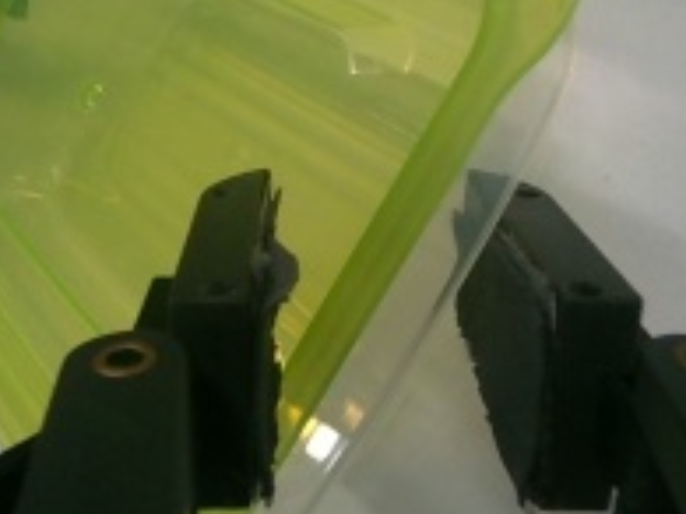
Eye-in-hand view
### Which one is closer to the lens, pixel <290, 36> or pixel <501, 325>, in this image? Use a full sentence.
Out of pixel <290, 36> and pixel <501, 325>, closest to the camera is pixel <501, 325>.

### Can you tell me which is farther away, pixel <5, 329> or pixel <659, 498>? Use a full sentence.
Between pixel <5, 329> and pixel <659, 498>, the one lying at greater depth is pixel <5, 329>.

### Which of pixel <65, 336> and pixel <529, 82> is at the front, depth-wise? Use a full sentence.
Of pixel <65, 336> and pixel <529, 82>, the lower depth value goes to pixel <529, 82>.

### Let me check the distance from pixel <65, 336> to pixel <290, 36>. A rough figure will do. Use a full sentence.
Pixel <65, 336> and pixel <290, 36> are 92 mm apart.

### distance camera pixel <589, 29>
A rough figure will do. Use a full sentence.
Measured from the camera, pixel <589, 29> is 152 mm away.

### need distance pixel <5, 329> to pixel <589, 29>
A rough figure will do. Use a full sentence.
Measured in 3D, the distance from pixel <5, 329> to pixel <589, 29> is 162 mm.

### Pixel <529, 82> to pixel <501, 325>, how far? A rough figure will do. Use a full sentence.
Pixel <529, 82> and pixel <501, 325> are 79 mm apart.

